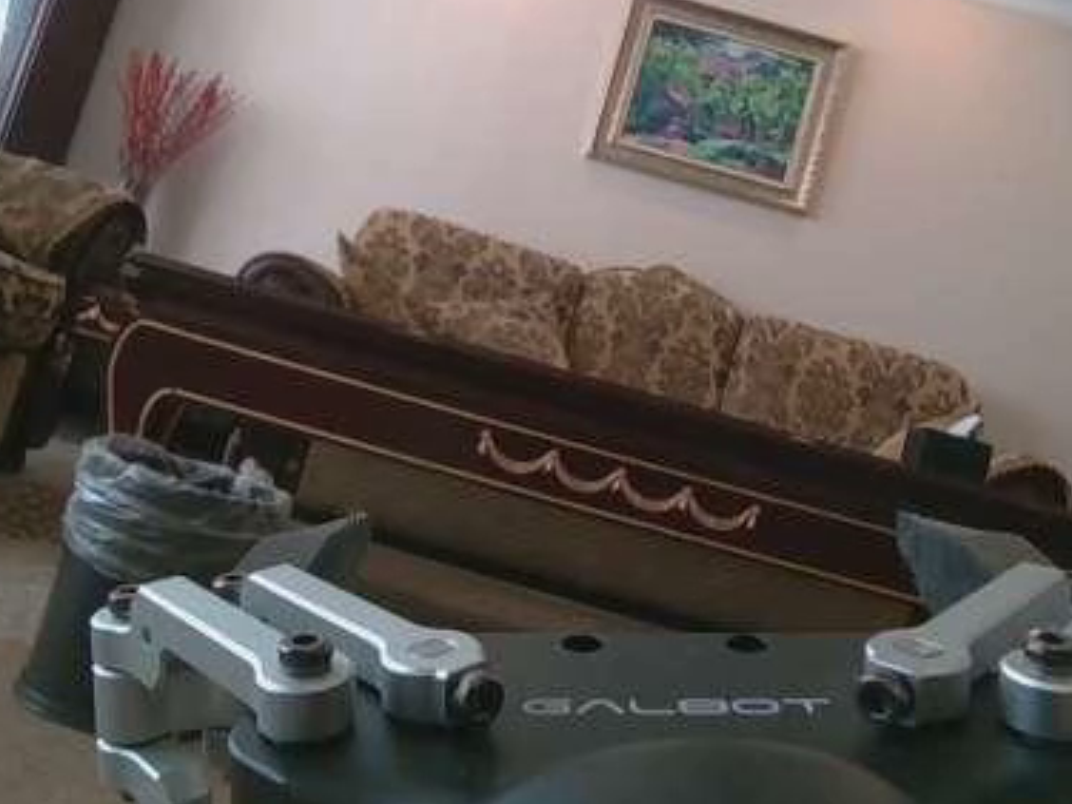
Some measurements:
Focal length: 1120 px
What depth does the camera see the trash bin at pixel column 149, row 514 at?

114.2 centimetres

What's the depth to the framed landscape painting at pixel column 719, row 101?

394.3 centimetres

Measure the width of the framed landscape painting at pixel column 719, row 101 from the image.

76.4 centimetres

